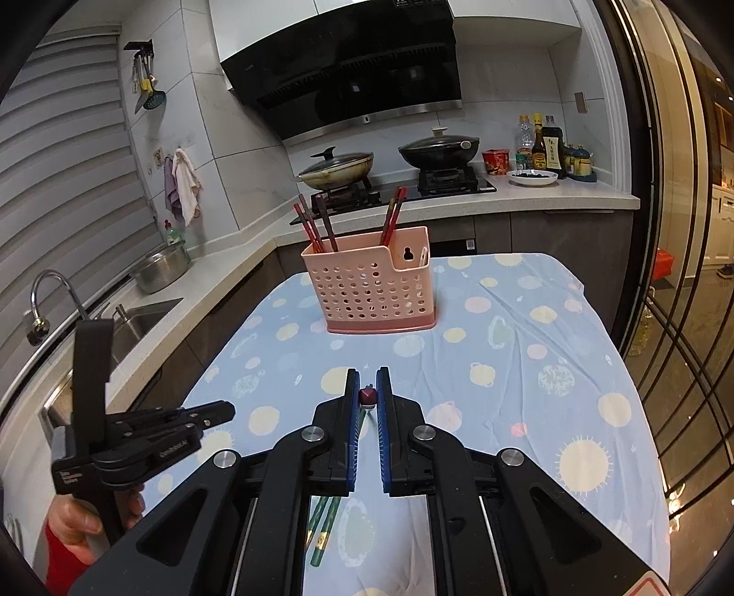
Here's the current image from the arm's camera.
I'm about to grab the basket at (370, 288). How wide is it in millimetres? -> 179 mm.
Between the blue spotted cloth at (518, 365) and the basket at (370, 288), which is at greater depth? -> The basket.
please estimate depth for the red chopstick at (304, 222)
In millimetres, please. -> 446 mm.
